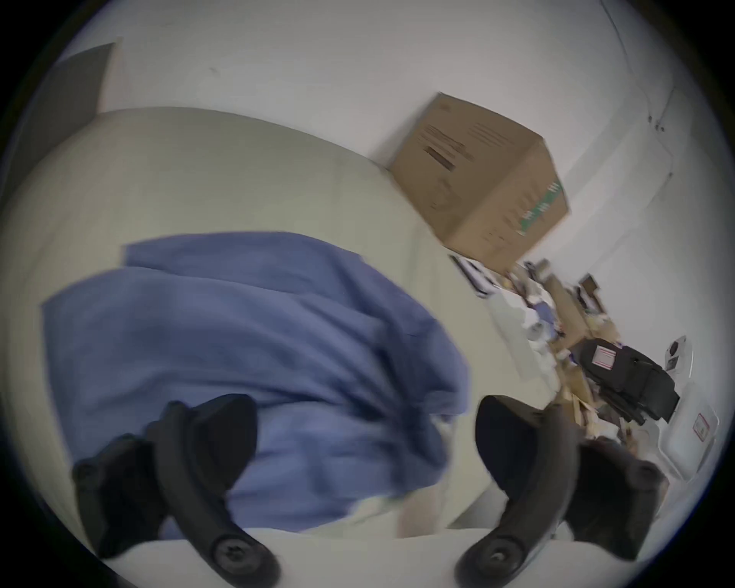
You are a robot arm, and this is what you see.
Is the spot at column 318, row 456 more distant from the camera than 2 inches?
yes

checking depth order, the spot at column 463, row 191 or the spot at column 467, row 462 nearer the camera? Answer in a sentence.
The nearer one is the spot at column 467, row 462.

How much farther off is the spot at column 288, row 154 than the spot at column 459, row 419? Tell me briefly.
8.9 inches more distance.

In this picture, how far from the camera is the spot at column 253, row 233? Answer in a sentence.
The camera is 10.4 inches from the spot at column 253, row 233.

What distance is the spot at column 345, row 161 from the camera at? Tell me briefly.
Looks like 27.8 inches.

